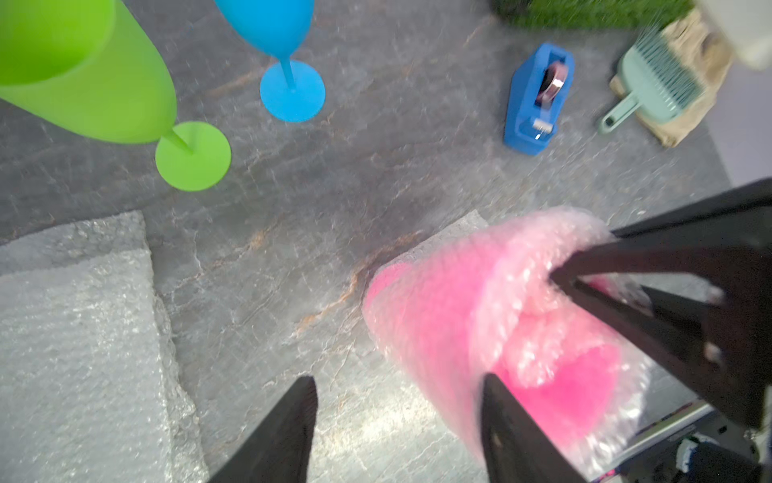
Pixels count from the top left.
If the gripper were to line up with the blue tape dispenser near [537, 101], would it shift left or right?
right

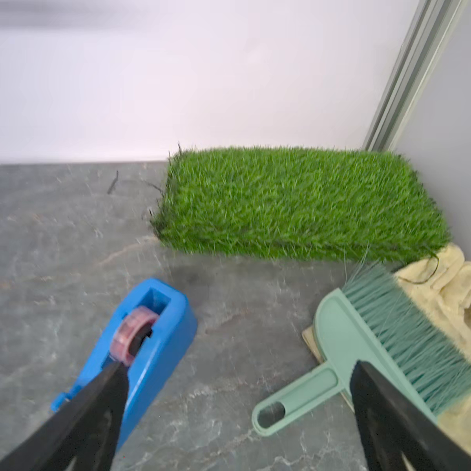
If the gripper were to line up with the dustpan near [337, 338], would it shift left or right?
right

